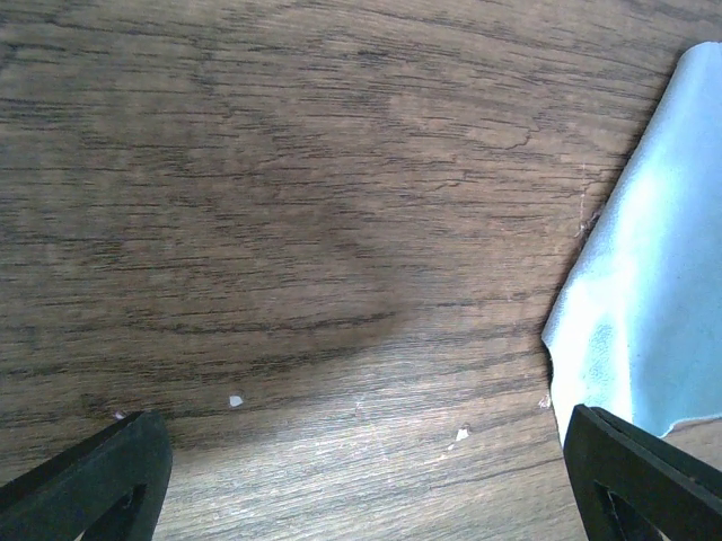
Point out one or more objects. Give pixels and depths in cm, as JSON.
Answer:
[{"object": "cloth", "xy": [649, 293], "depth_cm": 16.0}]

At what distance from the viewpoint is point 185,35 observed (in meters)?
0.092

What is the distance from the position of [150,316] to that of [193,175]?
0.032 meters

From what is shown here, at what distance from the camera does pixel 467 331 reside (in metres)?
0.130

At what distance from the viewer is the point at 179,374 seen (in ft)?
0.323

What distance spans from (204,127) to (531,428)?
131mm

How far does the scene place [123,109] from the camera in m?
0.089

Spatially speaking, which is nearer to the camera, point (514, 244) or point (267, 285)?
point (267, 285)

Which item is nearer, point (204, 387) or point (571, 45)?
point (204, 387)

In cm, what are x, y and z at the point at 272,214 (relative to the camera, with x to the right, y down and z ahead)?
(-2.2, -1.4, 10.3)

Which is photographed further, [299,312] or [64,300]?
[299,312]

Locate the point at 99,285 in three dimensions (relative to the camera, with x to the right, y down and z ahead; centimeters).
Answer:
(-5.5, 0.2, 9.0)

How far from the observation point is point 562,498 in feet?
0.504

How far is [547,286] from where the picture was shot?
140 millimetres

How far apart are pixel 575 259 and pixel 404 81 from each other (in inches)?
3.17

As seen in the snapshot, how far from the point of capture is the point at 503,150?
0.419 feet

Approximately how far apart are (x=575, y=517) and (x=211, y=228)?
15.9 cm

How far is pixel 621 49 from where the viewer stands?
0.143m
